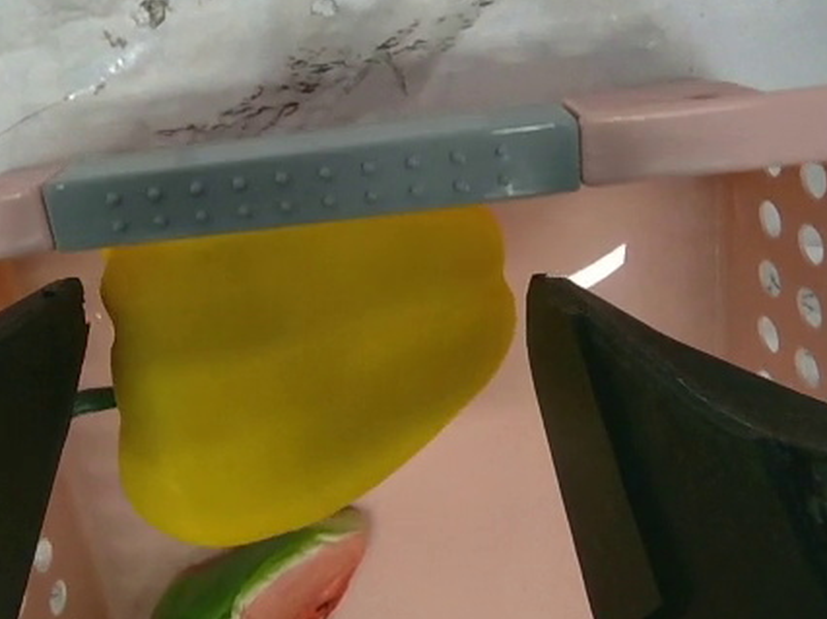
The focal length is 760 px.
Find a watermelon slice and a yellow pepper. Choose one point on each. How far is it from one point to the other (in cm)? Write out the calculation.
Watermelon slice: at (259, 600), depth ~ 20.7 cm
Yellow pepper: at (292, 361), depth ~ 14.0 cm
Difference across the image ~ 8.1 cm
Depth difference = 20.7 - 14.0 = 6.7 cm
Straight-line distance = sqrt(difference across the image**2 + depth difference**2) = sqrt(8.1**2 + 6.7**2) = 10.5 cm
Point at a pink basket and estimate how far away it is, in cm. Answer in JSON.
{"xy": [771, 229], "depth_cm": 17.3}
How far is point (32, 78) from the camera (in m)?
0.192
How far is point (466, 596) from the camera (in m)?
0.235
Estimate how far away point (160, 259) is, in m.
0.135
